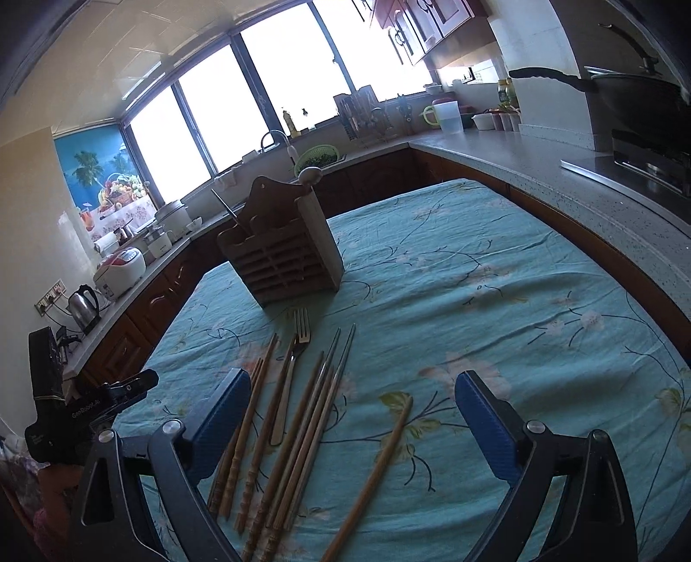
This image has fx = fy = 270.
Find the distance between the wooden holder at pixel (281, 260) and the camera. Roughly is fine.
=> 352mm
As seen in the photo, which lies farther from the camera: the fork at pixel (294, 359) or point (415, 241)?
=> Point (415, 241)
how much further is point (462, 88) than point (288, 349) from the cam
Roughly is fine.
=> 989mm
Estimate the camera's range to point (329, 118). Roughly is fine.
=> 1600mm
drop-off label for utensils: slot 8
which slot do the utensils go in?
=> slot 8
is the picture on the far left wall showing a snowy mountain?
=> no, palm trees and fruit
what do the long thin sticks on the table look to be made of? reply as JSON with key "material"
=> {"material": "wood"}
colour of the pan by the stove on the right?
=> black
